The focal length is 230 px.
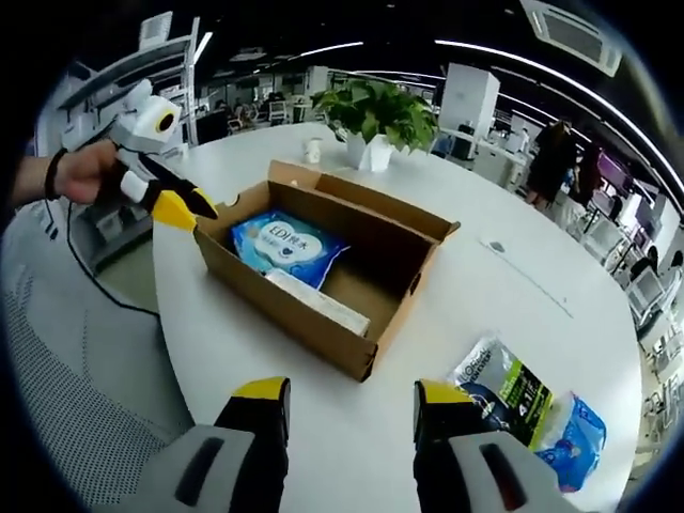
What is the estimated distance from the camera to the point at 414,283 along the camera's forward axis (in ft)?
0.686

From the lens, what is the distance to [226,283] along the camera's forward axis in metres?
0.292

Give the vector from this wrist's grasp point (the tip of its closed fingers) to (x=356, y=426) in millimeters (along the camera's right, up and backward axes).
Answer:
(-6, -91, -55)

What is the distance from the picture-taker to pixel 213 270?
298 mm

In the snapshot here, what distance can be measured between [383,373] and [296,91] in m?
6.639

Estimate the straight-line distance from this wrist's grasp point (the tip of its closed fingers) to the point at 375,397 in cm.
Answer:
10.6

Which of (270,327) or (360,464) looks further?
(270,327)

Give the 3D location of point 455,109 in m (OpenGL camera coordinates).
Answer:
(2.398, 3.790, -3.733)

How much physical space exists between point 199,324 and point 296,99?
19.718ft

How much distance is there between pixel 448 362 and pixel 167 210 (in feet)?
1.100

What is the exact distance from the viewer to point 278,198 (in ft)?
1.159

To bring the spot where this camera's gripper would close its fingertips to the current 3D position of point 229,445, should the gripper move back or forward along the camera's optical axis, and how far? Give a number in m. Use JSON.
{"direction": "back", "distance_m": 0.080}

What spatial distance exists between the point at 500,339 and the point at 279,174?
17.63 inches

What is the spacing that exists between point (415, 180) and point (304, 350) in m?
0.618

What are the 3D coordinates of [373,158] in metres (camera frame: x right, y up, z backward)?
(0.069, 0.356, -0.625)

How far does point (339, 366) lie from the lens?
224 mm

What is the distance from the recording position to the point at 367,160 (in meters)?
0.632

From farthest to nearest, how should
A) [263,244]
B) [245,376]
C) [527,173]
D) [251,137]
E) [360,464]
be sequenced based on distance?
[527,173] > [251,137] > [263,244] > [245,376] > [360,464]

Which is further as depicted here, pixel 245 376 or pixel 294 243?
pixel 294 243

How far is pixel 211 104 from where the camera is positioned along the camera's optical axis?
3338 millimetres

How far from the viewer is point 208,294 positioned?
275mm

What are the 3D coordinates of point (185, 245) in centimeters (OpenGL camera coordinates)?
(-31.6, 5.7, -34.5)

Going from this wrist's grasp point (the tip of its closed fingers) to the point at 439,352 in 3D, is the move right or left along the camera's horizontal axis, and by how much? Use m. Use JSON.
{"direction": "right", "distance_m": 0.096}

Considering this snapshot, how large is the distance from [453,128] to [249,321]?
5680mm

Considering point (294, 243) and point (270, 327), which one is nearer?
point (270, 327)

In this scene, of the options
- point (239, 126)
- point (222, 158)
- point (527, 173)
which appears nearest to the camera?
point (222, 158)

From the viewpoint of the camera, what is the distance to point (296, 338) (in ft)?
0.810
